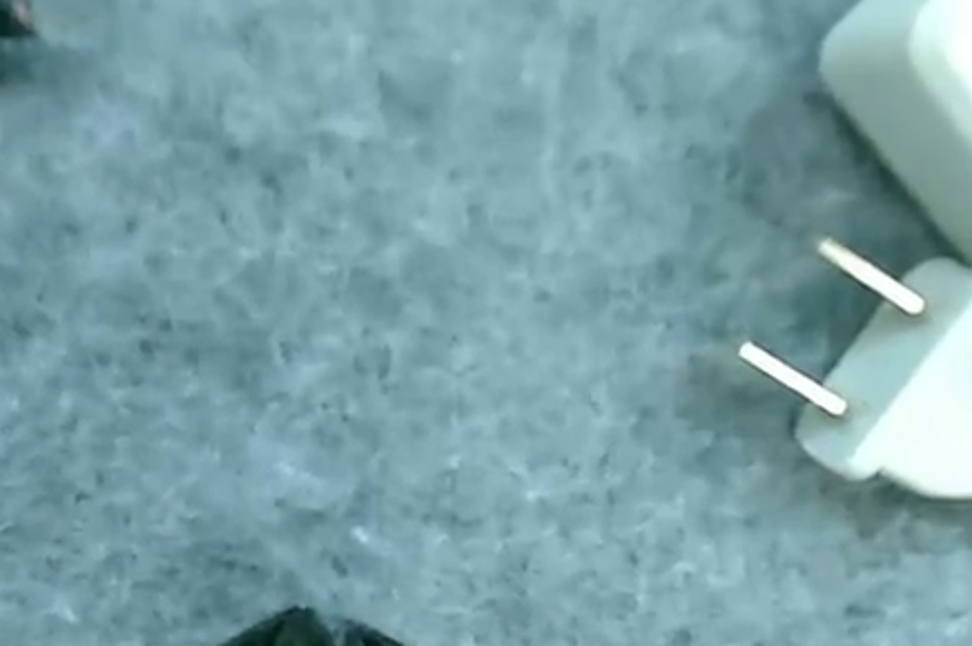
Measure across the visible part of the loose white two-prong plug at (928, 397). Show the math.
True size ≈ 2.3 cm
Endpoints: (904, 485), (965, 269)
Size in pixels = sqrt((965 - 904)^2 + (485 - 269)^2) = 224 px
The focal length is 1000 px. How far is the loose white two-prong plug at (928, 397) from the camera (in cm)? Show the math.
Distance = focal length * true size / size in pixels = 1000 * 2.3 / 224 = 10.3 cm
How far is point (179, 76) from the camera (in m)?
0.104
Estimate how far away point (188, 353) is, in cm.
11.2
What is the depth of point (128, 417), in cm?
11.3
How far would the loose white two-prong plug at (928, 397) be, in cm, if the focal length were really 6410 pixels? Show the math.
Distance = focal length * true size / size in pixels = 6410 * 2.3 / 224 = 65.8 cm
